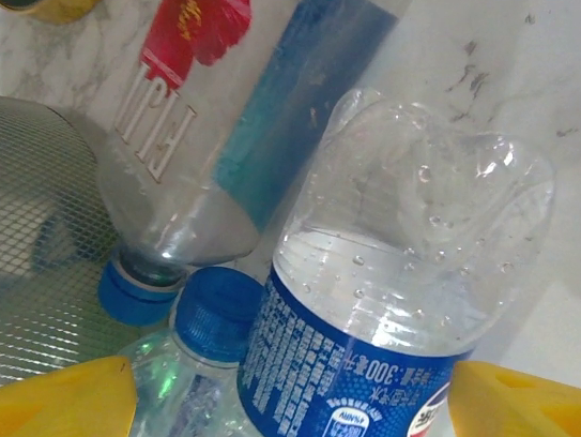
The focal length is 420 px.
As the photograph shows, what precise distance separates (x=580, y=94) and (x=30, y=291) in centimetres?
18.6

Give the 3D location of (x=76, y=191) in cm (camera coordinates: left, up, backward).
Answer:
(9.3, 1.2, -18.2)

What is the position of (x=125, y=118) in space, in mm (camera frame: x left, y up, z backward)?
(53, 32, -134)

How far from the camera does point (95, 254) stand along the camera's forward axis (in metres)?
0.18

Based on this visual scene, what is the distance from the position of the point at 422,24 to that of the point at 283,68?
0.05 meters

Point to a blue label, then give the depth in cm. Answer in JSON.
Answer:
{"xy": [360, 379], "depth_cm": 9.0}

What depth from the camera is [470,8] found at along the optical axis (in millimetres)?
122

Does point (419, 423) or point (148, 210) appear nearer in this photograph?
point (419, 423)

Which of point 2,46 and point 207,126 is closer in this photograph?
point 207,126

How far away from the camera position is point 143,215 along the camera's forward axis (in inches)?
5.31

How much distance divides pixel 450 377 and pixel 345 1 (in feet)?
0.34

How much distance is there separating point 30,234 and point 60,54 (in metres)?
0.14

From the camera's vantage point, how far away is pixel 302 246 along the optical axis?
0.322 ft

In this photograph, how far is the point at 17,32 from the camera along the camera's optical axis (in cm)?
27.0

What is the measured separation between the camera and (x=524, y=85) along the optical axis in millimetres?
116

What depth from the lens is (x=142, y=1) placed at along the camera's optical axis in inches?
7.90

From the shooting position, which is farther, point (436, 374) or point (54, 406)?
point (436, 374)

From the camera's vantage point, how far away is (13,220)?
0.511 ft
